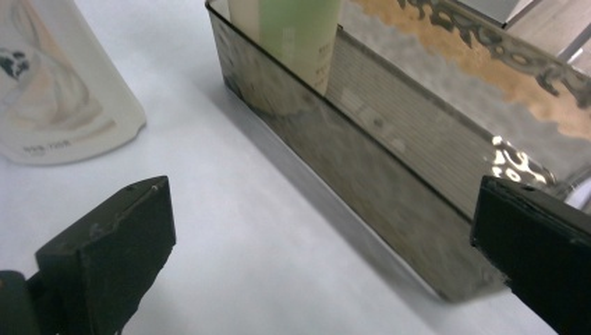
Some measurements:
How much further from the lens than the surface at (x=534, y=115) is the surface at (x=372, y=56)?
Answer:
~8.1 cm
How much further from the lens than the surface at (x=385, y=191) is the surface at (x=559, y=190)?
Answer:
~4.6 cm
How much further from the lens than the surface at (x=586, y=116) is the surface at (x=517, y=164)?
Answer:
~4.1 cm
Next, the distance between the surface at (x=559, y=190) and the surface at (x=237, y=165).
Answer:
~23.6 cm
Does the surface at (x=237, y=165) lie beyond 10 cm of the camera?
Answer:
yes
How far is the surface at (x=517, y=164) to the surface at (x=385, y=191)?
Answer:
~15.4 cm
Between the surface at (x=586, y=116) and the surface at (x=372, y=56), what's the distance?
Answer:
~17.6 cm
